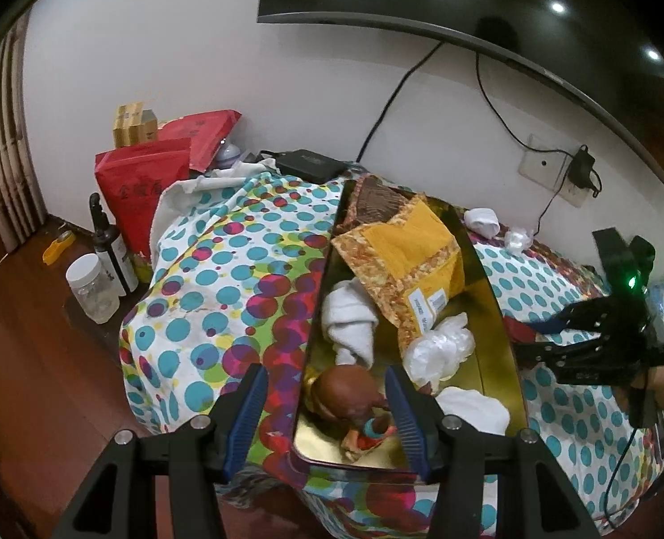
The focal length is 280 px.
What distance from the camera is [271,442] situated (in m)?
0.155

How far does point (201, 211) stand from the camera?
383 millimetres

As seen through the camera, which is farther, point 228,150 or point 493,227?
point 228,150

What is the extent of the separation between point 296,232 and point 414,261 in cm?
17.5

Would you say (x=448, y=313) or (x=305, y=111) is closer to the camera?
(x=448, y=313)

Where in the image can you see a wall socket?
[554,175]

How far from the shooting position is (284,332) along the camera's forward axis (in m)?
0.227

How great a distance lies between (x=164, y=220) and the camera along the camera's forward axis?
0.355 metres

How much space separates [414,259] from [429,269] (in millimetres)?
15

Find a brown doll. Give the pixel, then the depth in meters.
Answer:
[344, 389], 0.148 meters

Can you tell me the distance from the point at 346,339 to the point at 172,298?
0.174m

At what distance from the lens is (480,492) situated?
0.134ft

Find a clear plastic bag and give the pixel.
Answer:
[437, 349]

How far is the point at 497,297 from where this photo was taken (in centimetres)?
30.4

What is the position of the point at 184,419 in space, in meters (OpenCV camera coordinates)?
(-0.111, 0.110, 0.160)

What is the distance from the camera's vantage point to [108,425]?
0.572 meters

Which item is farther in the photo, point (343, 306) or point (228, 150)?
point (228, 150)

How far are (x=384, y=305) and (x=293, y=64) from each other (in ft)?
1.684

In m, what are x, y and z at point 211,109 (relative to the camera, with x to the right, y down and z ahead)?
(-0.283, -0.394, 0.533)

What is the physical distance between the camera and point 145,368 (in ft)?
0.627

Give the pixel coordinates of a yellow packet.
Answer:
(402, 251)

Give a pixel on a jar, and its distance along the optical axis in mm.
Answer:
(92, 291), 320 mm

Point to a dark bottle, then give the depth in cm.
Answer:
[107, 251], 33.4 cm
